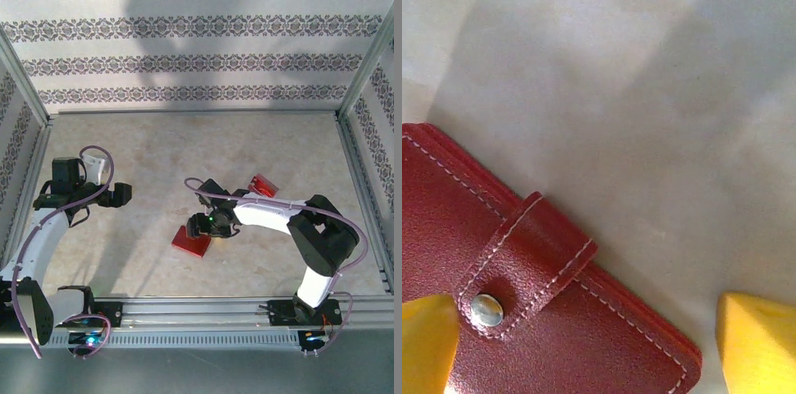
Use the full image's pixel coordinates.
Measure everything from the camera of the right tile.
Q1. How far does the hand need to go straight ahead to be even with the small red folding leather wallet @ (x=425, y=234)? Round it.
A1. Approx. 2cm

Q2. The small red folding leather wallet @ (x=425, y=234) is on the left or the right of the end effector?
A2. Left

